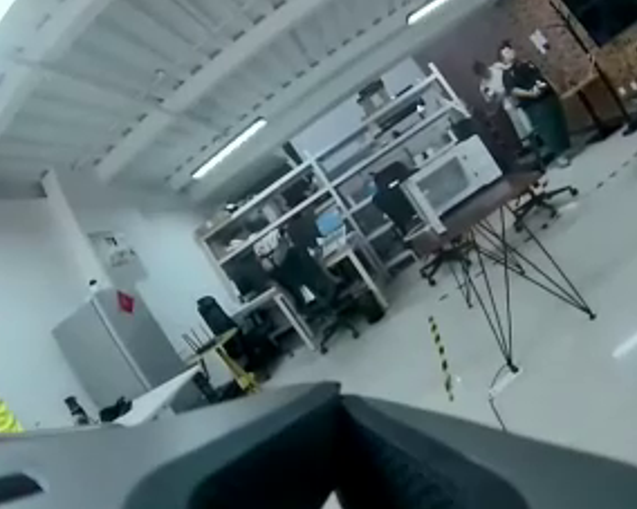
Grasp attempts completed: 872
**How much distance lies between the microwave seen at column 458, row 171 and the point at column 519, row 1, point to point? Roughly is fine.**
4.1 meters

**How far away from the viewer does the point at column 519, row 1 sit? Roughly is fine.**
3.4 meters

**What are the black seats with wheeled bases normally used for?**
Sitting at a desk

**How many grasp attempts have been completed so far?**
872 grasp attempts have been completed so far.

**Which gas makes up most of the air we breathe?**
Nitrogen

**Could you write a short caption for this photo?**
A tilted view of a bright workshop with shelves, desks and people standing in the far corner.

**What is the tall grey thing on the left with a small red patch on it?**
It looks like a refrigerator or a tall metal cabinet.

